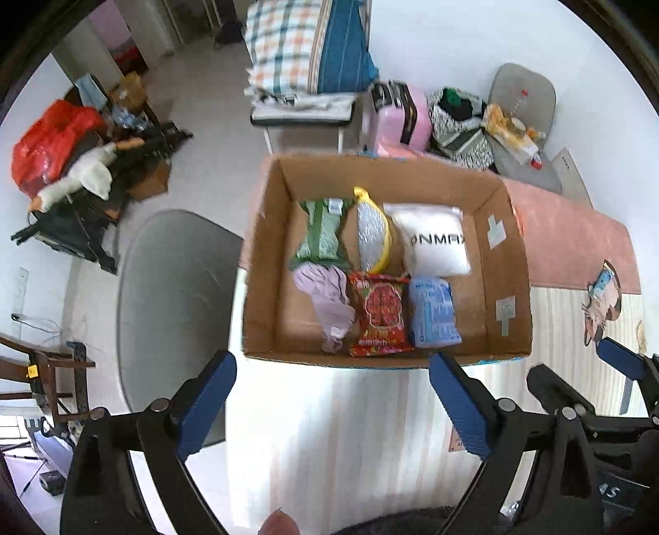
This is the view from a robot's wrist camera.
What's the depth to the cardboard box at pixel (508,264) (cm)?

Estimated at 29.4 centimetres.

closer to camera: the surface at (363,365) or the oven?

I can't answer that: there isn't an oven in the photo.

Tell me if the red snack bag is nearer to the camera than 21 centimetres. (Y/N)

N

